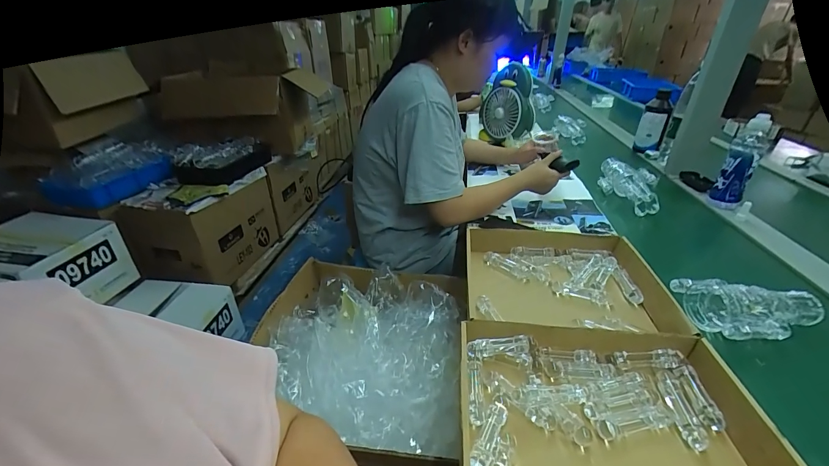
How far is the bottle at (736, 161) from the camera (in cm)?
90.2
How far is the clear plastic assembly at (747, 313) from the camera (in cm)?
56.3
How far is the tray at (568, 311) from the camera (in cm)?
61.9
